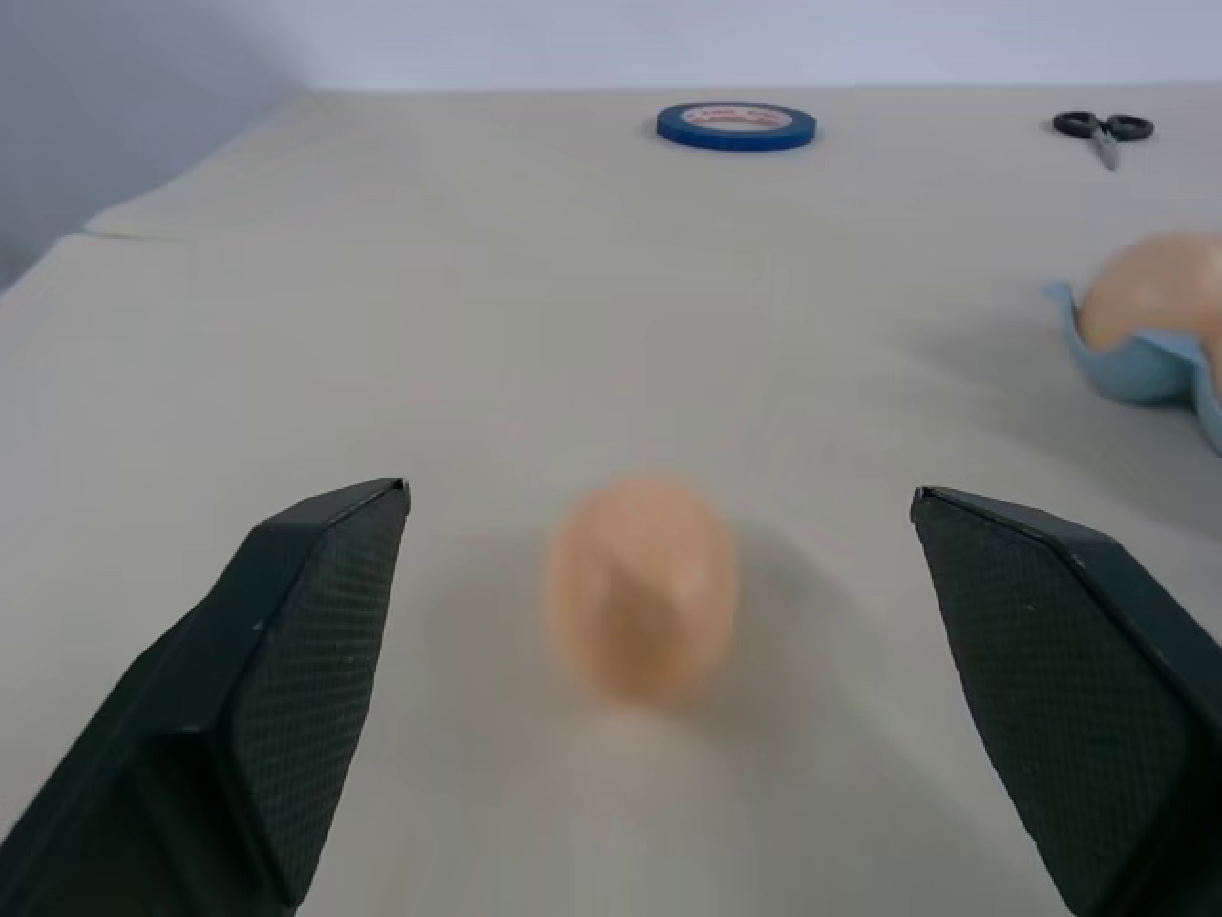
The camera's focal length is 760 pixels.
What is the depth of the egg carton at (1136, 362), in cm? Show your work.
Real size ≈ 2.4 cm
Opposite edges: (1118, 400), (1152, 331)
Size in the image = √((1152 − 1118)² + (400 − 331)²) = 77 px
Depth = focal length × real size ÷ size in the image = 760 × 2.4 ÷ 77 = 23.7 cm
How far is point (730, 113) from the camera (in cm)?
60.8
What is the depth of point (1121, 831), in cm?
6.3
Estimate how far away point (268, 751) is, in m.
0.06
